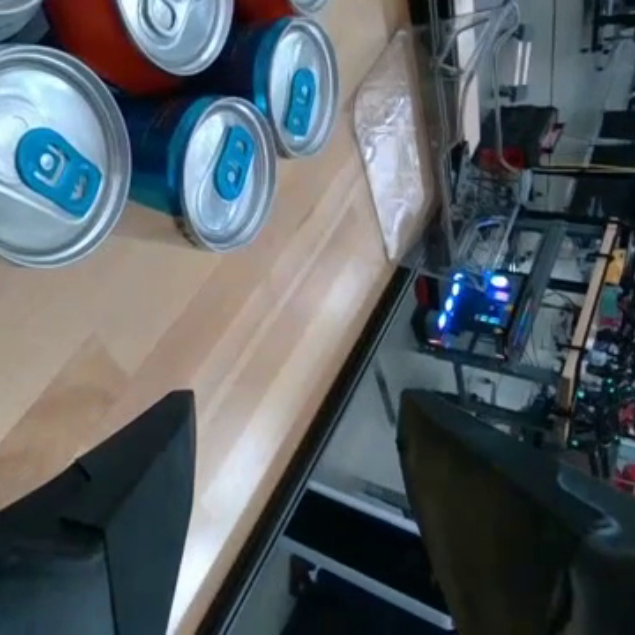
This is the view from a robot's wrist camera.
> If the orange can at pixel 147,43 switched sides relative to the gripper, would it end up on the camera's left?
No
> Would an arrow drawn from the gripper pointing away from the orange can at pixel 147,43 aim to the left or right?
Right
